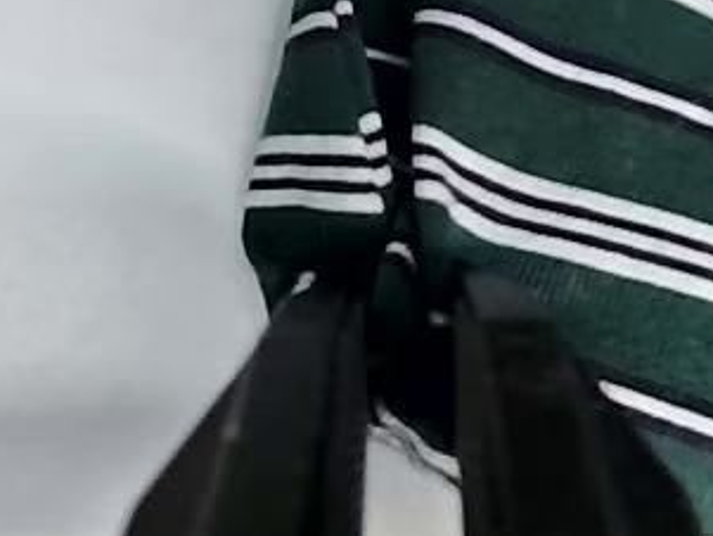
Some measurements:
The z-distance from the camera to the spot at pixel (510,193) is 10.4 cm.
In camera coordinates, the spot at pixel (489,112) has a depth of 10.3 cm.
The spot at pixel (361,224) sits 9.7 cm from the camera.
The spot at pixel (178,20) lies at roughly 11.1 cm from the camera.
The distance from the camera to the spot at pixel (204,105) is 11.1 cm.
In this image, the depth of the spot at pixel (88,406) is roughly 10.7 cm.
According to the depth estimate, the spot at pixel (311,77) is 10.0 cm from the camera.
